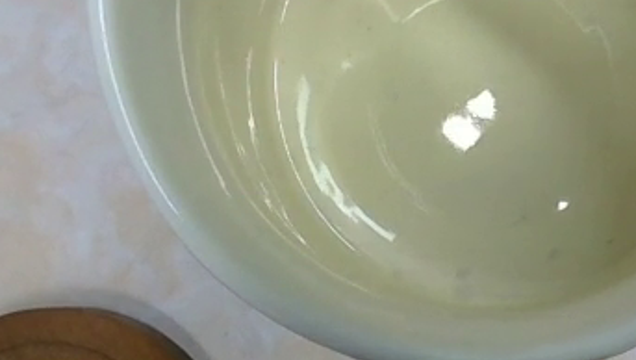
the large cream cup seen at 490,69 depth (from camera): 12.0 cm
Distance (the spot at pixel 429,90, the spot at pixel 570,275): 3.5 cm
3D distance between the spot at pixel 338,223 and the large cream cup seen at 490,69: 3.2 cm
